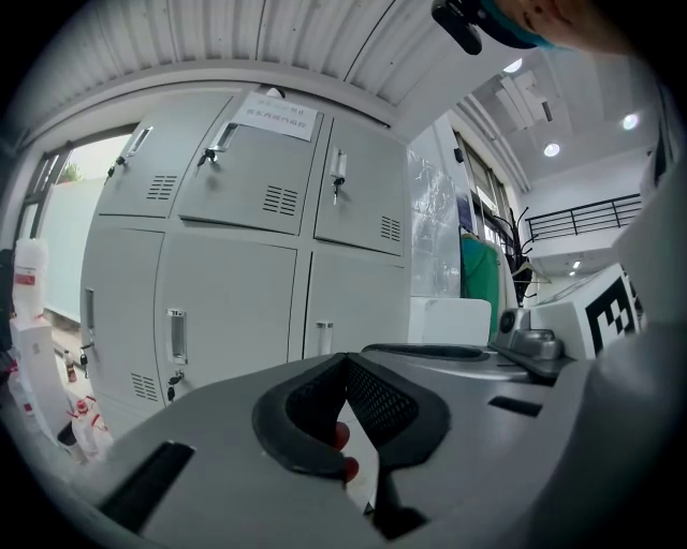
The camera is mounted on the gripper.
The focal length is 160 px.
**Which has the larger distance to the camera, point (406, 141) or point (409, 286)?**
point (406, 141)

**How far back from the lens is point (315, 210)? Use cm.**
35.8

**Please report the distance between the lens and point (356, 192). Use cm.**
39.8

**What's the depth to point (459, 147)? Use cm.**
249.8

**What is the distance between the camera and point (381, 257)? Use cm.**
42.1

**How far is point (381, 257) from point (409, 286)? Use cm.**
12.5

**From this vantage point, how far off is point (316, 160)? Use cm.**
36.5

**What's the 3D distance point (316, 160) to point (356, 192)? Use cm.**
13.6

